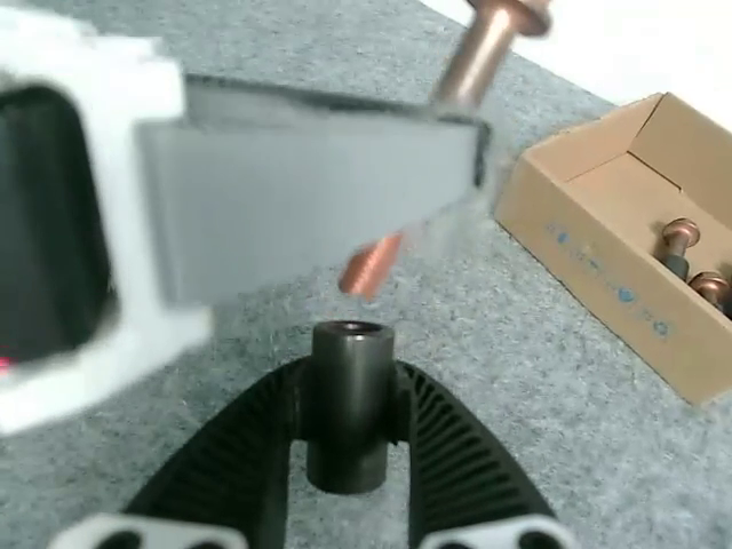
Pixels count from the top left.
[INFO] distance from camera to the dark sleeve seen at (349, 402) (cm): 11.3
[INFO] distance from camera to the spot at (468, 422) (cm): 10.2
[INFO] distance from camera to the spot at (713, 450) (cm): 24.7
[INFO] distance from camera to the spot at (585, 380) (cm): 26.0
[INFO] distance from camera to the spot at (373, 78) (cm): 40.1
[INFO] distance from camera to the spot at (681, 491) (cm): 23.2
